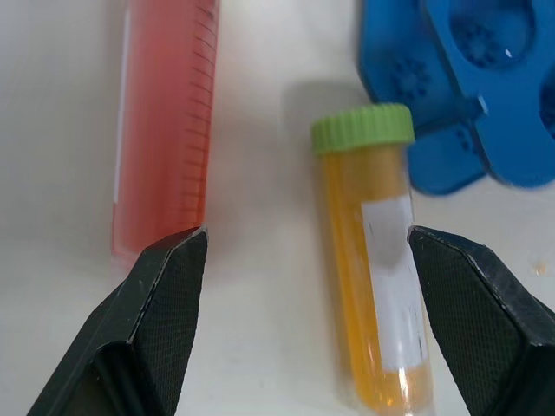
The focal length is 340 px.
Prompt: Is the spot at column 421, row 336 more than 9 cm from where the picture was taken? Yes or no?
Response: yes

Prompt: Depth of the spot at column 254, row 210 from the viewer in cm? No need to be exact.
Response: roughly 13 cm

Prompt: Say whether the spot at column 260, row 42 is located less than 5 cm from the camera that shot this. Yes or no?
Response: no

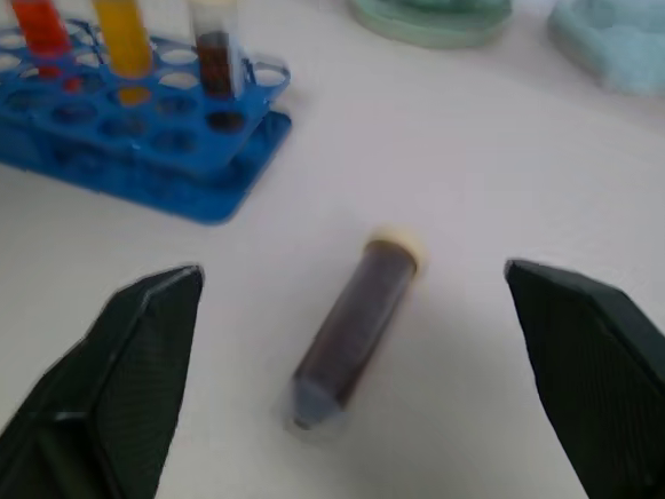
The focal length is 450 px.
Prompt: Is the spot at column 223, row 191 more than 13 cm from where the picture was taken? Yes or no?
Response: yes

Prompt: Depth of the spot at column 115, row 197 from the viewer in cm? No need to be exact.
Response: roughly 29 cm

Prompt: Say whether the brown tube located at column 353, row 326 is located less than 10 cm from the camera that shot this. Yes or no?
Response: no

